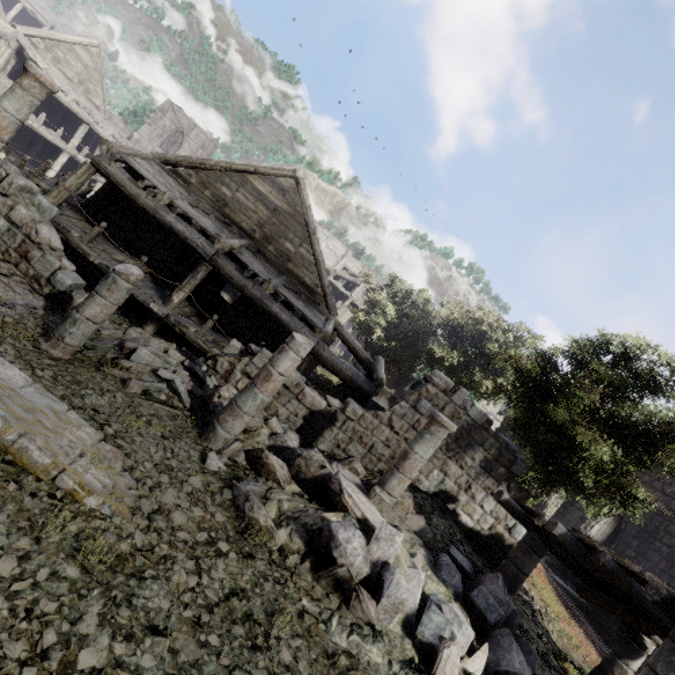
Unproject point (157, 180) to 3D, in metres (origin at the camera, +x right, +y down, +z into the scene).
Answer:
(-5.71, -5.01, 13.63)

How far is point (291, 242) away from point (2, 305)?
29.7 feet

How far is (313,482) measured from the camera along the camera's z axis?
874 centimetres

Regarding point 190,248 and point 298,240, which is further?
point 298,240

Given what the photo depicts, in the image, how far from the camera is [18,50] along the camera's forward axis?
22.4 m

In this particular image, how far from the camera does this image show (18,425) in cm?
547

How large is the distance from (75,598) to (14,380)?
3356 mm

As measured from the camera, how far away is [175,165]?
50.3 feet

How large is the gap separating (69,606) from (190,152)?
4509 cm

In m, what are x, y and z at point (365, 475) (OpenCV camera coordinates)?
(0.72, 3.45, 10.99)

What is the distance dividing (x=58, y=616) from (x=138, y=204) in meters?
11.5

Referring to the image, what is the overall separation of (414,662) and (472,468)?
662 centimetres

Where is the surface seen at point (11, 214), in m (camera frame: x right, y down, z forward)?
(-7.79, -2.96, 10.32)

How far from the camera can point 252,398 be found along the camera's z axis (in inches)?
335

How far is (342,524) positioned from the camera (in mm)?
7032

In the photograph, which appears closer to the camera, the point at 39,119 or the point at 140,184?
the point at 140,184

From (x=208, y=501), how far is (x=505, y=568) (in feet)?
22.5

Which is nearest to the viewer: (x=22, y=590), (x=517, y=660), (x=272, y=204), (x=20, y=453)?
(x=22, y=590)

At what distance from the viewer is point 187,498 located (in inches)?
264

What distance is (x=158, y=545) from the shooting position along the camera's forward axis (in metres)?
5.55

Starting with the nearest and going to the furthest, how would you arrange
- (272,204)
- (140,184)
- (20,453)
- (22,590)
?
(22,590)
(20,453)
(140,184)
(272,204)

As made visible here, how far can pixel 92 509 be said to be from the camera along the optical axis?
541cm

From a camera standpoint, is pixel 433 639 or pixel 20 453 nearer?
pixel 20 453
